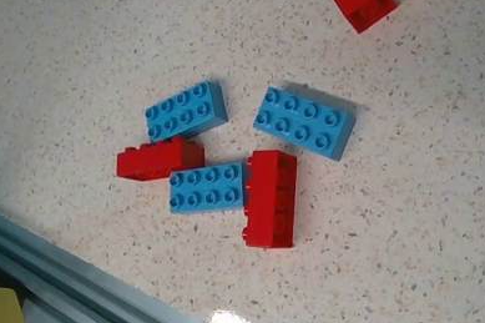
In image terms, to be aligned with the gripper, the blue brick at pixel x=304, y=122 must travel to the left.
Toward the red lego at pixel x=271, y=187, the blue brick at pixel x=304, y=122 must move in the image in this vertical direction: down.
